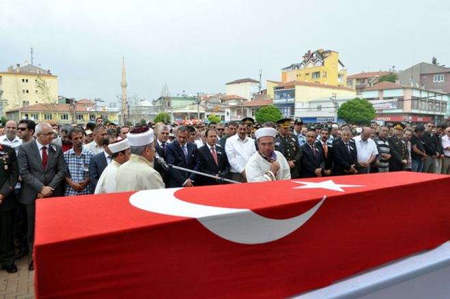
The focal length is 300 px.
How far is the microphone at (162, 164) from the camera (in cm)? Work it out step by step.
Edge pixels: (156, 156), (168, 169)
True size across the line of sight ≈ 24.4 cm
Apparent size = √((168 - 156)² + (169 - 156)²) = 18 px
Depth = focal length × true size / apparent size = 300 × 24.4 / 18 = 406.7 cm
